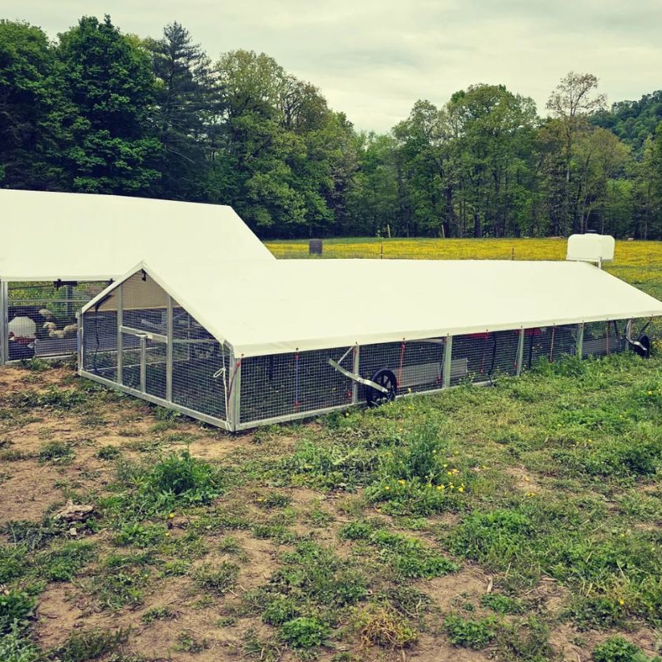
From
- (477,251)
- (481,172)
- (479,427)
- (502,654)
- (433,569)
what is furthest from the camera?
(481,172)

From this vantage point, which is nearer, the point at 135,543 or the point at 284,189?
the point at 135,543

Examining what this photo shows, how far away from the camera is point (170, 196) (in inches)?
1755

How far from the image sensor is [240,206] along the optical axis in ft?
158

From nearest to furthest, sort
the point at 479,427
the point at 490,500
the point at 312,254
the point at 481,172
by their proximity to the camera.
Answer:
the point at 490,500 → the point at 479,427 → the point at 312,254 → the point at 481,172

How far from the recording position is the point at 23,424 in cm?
872

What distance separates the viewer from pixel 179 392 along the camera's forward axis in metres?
9.15

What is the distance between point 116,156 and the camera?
39177 millimetres

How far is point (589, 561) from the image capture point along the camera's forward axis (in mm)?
5045

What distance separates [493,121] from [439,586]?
55.5 meters

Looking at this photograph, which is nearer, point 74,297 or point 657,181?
point 74,297

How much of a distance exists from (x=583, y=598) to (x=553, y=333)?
9.02 meters

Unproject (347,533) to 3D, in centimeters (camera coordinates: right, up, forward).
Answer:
(15, -175, 555)

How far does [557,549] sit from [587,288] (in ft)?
35.4

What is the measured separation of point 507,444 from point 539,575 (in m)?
3.30

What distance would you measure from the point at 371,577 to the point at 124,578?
71.6 inches

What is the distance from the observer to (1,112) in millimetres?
35790

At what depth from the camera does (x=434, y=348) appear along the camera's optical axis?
10857 mm

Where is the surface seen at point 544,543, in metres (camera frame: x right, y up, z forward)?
(1.80, -1.79, 5.35)

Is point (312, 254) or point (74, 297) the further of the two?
point (312, 254)

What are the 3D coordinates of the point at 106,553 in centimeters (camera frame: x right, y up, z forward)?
(-180, -178, 519)

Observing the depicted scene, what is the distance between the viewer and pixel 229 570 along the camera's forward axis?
193 inches

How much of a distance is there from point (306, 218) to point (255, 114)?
9495 mm
